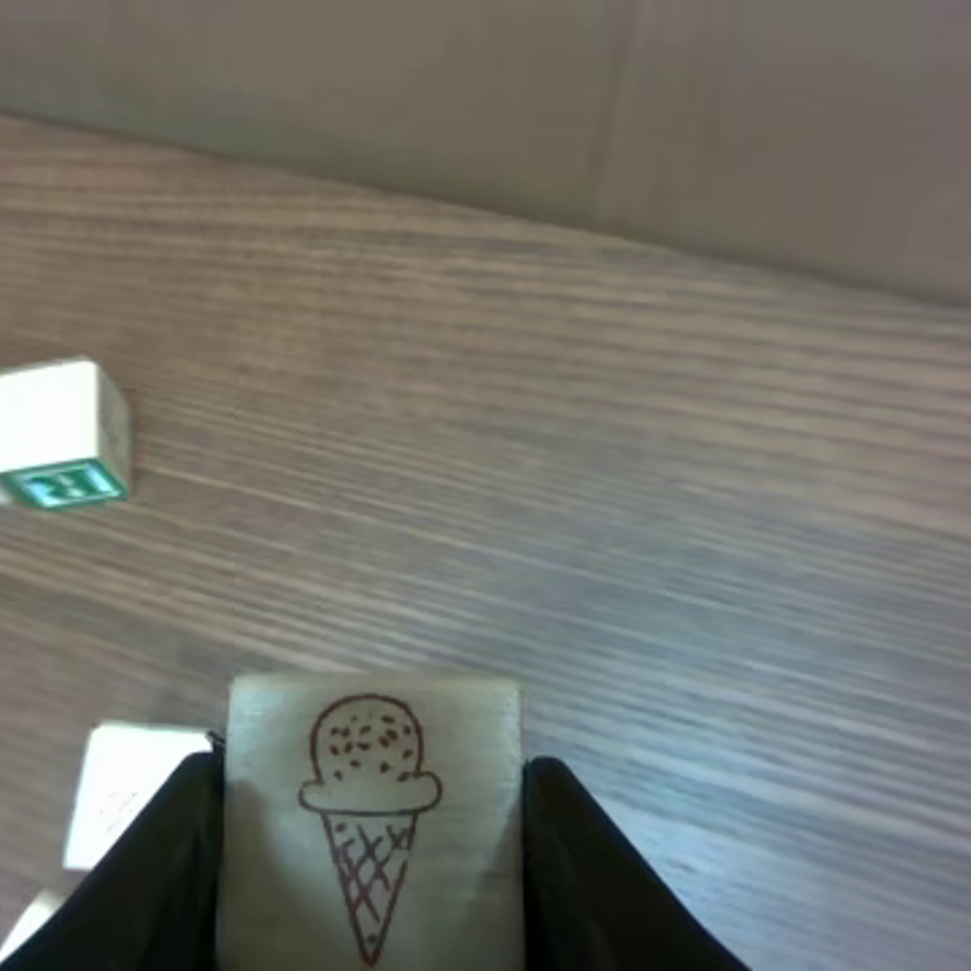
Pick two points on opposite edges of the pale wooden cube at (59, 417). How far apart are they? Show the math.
Actual size ≈ 4.3 cm
Endpoints: (59, 362), (59, 508)
Size in the image = 508 − 362 = 146 px
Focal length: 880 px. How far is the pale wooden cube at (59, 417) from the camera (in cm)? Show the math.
Depth = focal length × actual size ÷ size in the image = 880 × 4.3 ÷ 146 = 25.9 cm
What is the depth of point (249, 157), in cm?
32.3
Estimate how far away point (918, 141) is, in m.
0.228
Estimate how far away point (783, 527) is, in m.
0.245
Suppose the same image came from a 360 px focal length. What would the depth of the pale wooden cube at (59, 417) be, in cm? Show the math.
Depth = focal length × actual size ÷ size in the image = 360 × 4.3 ÷ 146 = 10.6 cm
